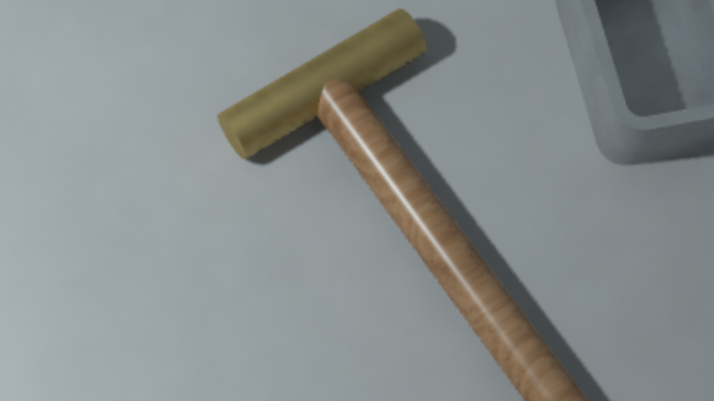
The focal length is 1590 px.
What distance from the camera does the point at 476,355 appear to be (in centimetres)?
77.4

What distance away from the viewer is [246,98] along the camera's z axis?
2.618 ft

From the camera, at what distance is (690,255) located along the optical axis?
0.797 m

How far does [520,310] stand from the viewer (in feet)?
2.501

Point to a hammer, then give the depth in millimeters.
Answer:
[455, 262], 764 millimeters

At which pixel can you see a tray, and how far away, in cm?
(651,43), 83.8 cm
